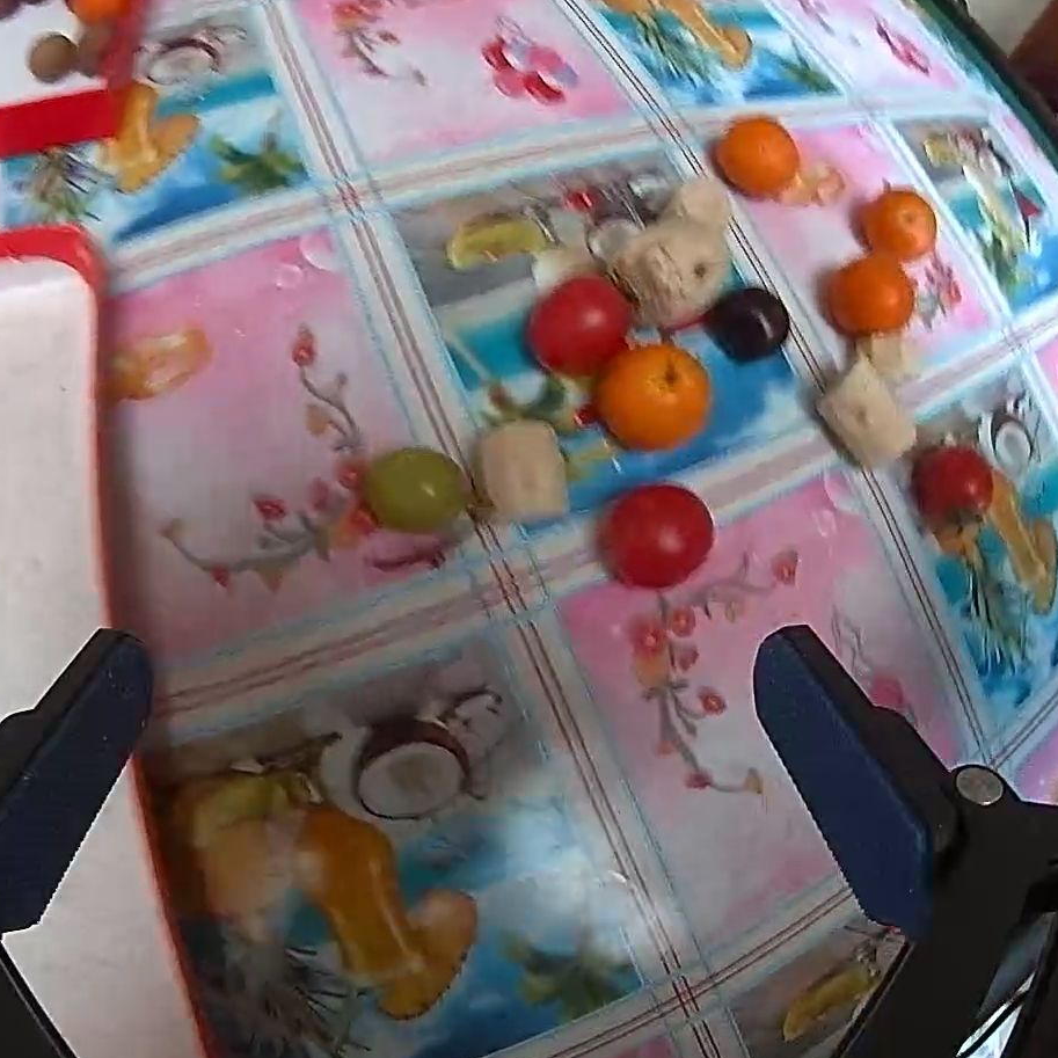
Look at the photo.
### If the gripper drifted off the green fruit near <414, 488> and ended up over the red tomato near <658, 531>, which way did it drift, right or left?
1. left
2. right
2

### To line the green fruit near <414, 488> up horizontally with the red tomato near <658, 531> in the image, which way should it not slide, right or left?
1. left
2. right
1

